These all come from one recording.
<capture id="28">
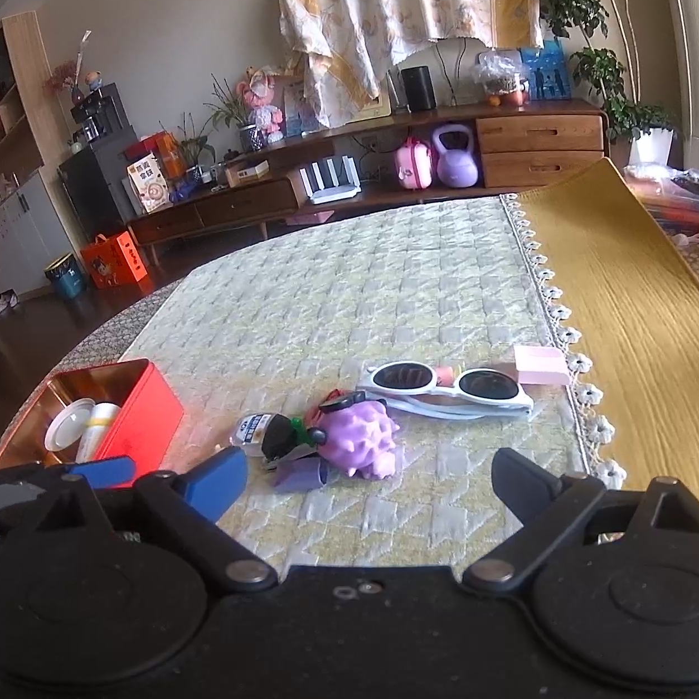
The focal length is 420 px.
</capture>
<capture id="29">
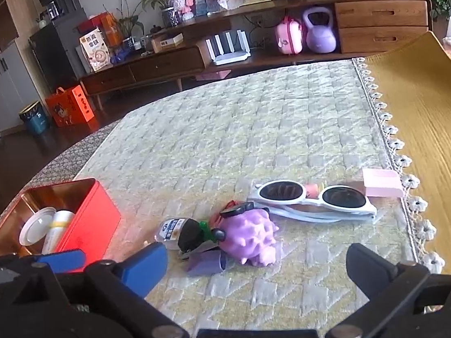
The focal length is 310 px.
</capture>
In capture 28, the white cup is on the left.
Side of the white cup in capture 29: left.
